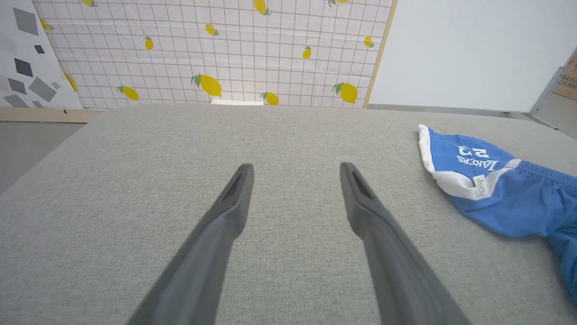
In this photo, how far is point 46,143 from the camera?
865 mm

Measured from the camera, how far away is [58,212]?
224mm

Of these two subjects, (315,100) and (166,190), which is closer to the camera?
(166,190)

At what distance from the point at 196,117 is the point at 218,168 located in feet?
0.512

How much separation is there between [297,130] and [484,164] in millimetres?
287

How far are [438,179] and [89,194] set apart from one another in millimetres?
416

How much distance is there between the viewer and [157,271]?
185 millimetres

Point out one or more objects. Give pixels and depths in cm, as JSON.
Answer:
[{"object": "garment", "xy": [510, 198], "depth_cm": 24.3}, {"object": "lemon-patterned panel", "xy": [203, 49], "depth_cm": 81.9}]

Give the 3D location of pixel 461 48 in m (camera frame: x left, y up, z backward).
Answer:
(-0.841, 0.502, -1.022)

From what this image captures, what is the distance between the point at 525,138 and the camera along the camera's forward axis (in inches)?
16.64

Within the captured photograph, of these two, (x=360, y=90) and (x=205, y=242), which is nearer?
(x=205, y=242)

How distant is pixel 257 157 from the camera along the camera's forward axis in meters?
0.304

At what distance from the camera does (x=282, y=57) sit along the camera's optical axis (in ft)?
2.810

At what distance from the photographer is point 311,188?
264 millimetres

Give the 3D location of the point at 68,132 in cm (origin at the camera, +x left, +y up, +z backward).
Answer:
(95.1, 9.0, -91.9)

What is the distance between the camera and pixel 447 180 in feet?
0.846

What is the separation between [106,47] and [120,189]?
83.9 cm

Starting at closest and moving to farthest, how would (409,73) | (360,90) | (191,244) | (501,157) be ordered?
(191,244)
(501,157)
(360,90)
(409,73)
